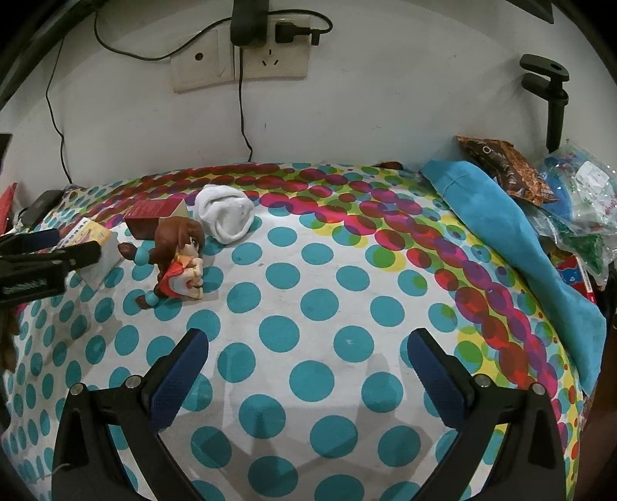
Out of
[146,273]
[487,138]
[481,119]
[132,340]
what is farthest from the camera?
[487,138]

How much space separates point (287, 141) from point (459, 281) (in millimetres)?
254

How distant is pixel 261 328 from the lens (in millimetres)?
139

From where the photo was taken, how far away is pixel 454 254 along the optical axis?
0.610 feet

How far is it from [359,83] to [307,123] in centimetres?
8.4

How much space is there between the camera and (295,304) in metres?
0.152

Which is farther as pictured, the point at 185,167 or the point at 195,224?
the point at 185,167

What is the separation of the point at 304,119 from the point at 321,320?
23.9cm

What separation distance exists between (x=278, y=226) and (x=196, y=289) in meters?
0.090

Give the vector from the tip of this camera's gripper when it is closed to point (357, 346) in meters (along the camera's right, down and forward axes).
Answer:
(0.028, 0.014, 0.003)

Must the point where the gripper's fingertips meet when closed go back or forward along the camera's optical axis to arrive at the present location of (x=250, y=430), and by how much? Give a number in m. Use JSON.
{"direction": "back", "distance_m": 0.032}

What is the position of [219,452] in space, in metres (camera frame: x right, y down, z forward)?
(-0.046, 0.098, 0.086)

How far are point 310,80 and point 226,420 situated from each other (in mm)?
320

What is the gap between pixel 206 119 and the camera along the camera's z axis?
0.246 meters

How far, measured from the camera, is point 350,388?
0.115 metres

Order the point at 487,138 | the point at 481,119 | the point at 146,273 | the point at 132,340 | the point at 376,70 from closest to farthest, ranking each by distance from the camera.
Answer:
the point at 132,340 → the point at 146,273 → the point at 376,70 → the point at 481,119 → the point at 487,138

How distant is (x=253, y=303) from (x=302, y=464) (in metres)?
0.103

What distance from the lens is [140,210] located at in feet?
0.580

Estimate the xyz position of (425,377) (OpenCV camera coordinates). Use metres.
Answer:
(0.049, 0.049, 0.082)

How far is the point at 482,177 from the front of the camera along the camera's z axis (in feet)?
0.622

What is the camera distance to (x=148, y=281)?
0.159 m

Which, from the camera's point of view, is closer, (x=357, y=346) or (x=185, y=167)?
(x=357, y=346)

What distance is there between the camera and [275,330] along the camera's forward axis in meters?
0.139

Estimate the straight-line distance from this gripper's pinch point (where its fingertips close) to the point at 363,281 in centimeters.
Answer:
5.7

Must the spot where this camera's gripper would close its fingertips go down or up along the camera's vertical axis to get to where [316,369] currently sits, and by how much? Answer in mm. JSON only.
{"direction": "down", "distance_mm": 23}

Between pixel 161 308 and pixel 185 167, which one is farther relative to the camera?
pixel 185 167

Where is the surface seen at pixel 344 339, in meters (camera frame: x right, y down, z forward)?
(0.022, 0.046, 0.135)
